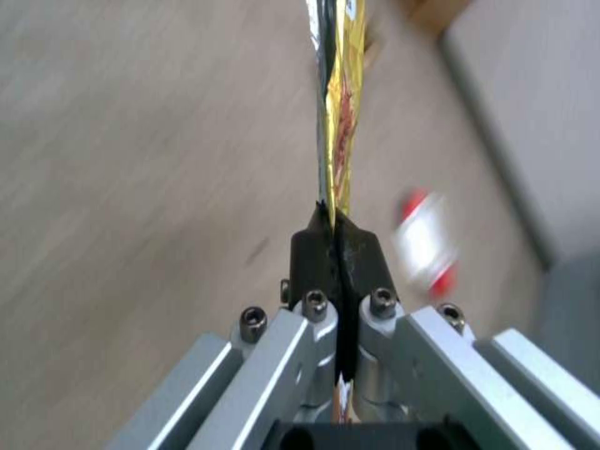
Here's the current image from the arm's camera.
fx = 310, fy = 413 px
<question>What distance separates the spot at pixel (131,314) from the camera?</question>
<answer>~22.1 cm</answer>
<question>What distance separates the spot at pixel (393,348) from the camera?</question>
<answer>~8.5 cm</answer>
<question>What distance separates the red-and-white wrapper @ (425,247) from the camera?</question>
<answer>~51.8 cm</answer>
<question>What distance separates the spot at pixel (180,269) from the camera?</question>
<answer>~25.6 cm</answer>
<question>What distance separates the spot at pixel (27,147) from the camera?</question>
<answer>~21.4 cm</answer>
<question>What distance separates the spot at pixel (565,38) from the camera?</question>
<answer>~103.4 cm</answer>
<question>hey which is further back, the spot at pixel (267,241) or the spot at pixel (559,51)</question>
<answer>the spot at pixel (559,51)</answer>
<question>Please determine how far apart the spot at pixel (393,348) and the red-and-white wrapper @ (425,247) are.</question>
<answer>~47.3 cm</answer>
